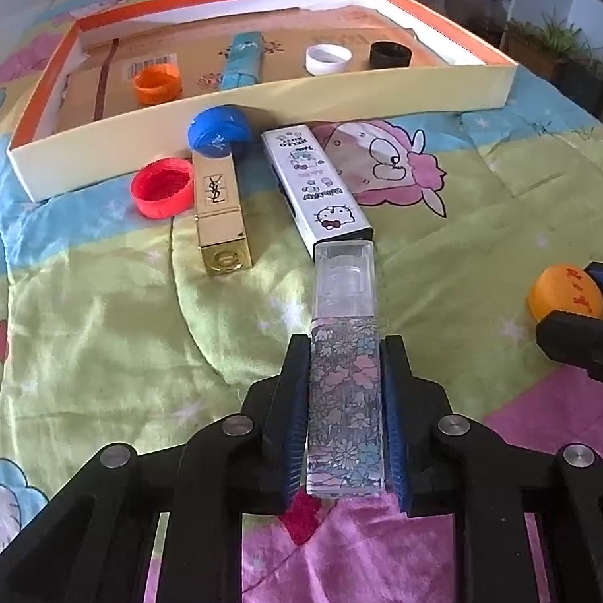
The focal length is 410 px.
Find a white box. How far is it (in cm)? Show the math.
Location: (318, 192)
Opposite edges: (286, 199), (340, 176)
Span in the image = √((340 - 286)² + (199 - 176)²) = 59 px
Actual span ≈ 2.6 cm
Depth = focal length × actual span / span in the image = 410 × 2.6 / 59 = 18.1 cm
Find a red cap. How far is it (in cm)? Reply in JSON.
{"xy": [163, 188], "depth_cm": 17.0}
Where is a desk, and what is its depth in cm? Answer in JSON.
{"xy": [94, 317], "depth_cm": 12.9}
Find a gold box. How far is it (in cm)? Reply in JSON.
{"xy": [222, 218], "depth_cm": 14.6}
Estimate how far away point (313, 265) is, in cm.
15.3
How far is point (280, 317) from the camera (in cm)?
13.6
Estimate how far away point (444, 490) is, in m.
0.066
